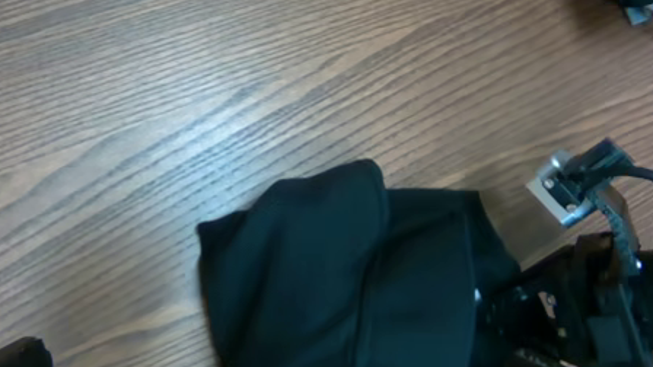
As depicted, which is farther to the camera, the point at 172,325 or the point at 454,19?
the point at 454,19

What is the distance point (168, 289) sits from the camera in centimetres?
30.7

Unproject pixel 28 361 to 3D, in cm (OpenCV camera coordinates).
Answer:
(-5.5, 3.3, 8.1)

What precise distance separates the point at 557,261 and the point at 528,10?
0.769 feet

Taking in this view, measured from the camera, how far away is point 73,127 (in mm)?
299

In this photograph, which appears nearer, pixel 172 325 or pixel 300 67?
pixel 172 325

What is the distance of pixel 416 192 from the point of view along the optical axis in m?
0.350

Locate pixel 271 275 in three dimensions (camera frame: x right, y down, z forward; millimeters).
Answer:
(-34, 57, 290)

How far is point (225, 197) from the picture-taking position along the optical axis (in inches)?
12.85

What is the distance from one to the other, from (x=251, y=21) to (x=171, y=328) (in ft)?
0.741

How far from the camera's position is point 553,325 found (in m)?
0.303

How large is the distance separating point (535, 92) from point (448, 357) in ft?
0.834

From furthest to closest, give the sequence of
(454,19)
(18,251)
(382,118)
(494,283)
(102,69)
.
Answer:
(454,19) → (382,118) → (494,283) → (102,69) → (18,251)

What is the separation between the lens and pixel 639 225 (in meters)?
0.442

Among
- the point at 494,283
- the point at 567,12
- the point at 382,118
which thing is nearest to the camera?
the point at 494,283

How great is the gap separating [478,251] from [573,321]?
7.7 cm

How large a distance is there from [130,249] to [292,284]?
0.111m

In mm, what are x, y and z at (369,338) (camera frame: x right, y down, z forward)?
(24, 90, 276)

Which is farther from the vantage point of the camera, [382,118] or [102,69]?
[382,118]

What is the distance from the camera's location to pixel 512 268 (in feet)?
1.157

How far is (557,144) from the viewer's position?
424mm

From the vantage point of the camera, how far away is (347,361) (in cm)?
27.2

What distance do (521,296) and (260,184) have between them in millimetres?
188
